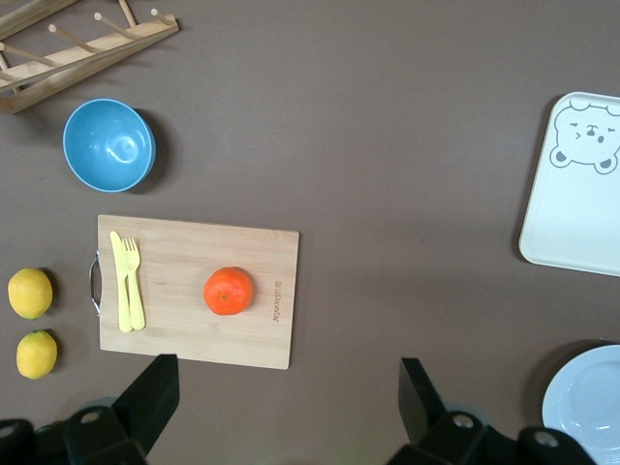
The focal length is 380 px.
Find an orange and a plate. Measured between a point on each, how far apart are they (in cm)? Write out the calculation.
Orange: at (229, 290), depth: about 56.5 cm
Plate: at (572, 225), depth: about 59.5 cm
Gap in the image plane: about 55.0 cm
Depth gap = 59.5 - 56.5 = 3.0 cm
Straight-line distance = sqrt(gap in the image plane^2 + depth gap^2) = sqrt(55.0^2 + 3.0^2) = 55.1 cm
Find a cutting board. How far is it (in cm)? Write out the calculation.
Pixel: (181, 252)
Edge pixels: (102, 284), (294, 300)
Apparent size = sqrt((294 - 102)^2 + (300 - 284)^2) = 193 px
Actual size: about 32.6 cm
Depth = focal length * actual size / apparent size = 380 * 32.6 / 193 = 64.2 cm
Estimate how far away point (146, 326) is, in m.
0.640
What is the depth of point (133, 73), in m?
0.585
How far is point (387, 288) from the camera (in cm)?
62.6
